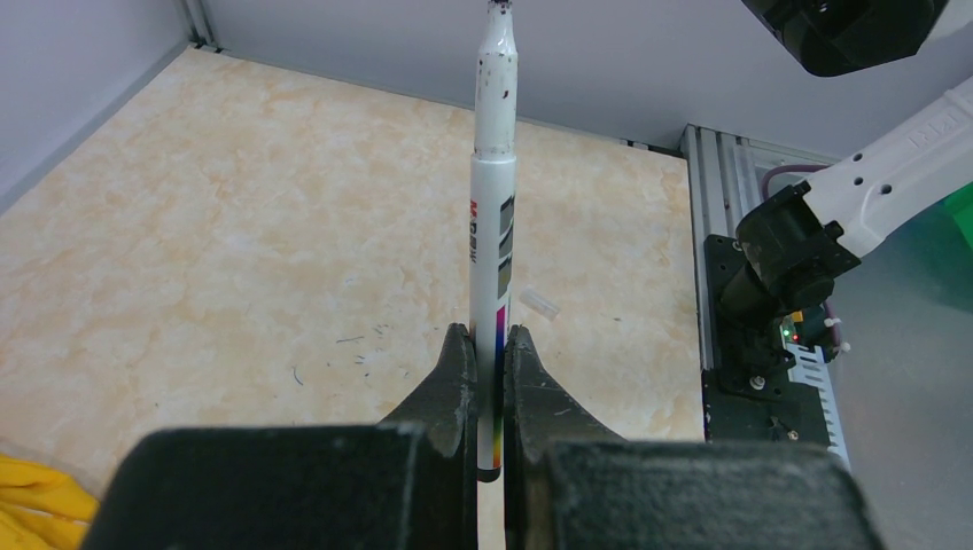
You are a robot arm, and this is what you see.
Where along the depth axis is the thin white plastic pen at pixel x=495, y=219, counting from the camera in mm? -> 109
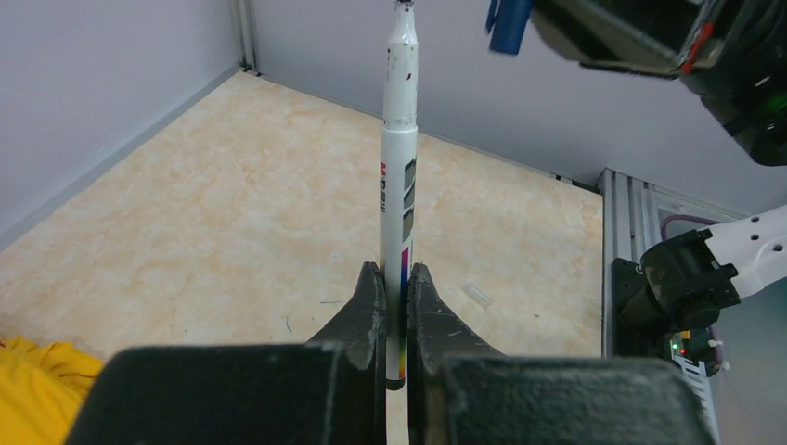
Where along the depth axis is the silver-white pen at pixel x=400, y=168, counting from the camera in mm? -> 106
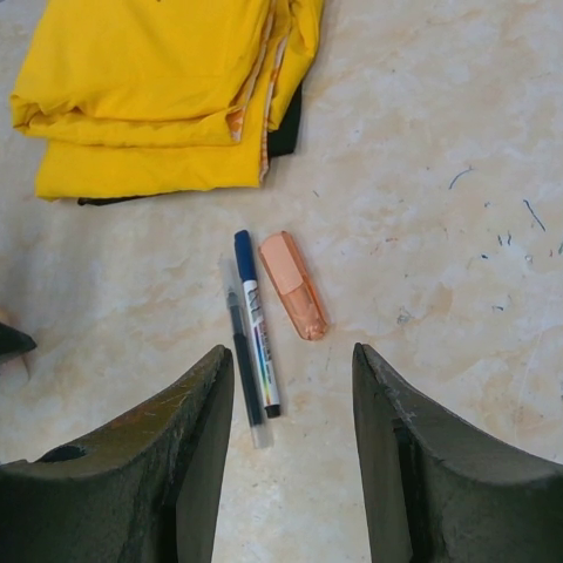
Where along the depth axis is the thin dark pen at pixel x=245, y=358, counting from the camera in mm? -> 359
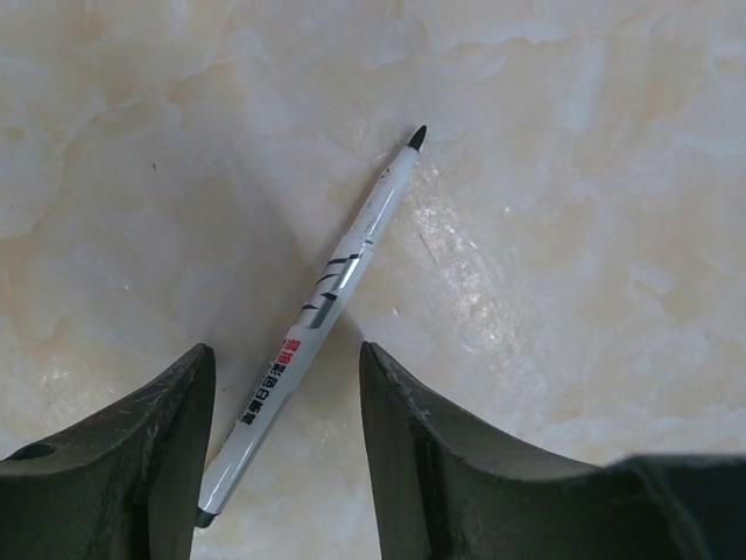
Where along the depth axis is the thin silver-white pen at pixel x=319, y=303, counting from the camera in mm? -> 144
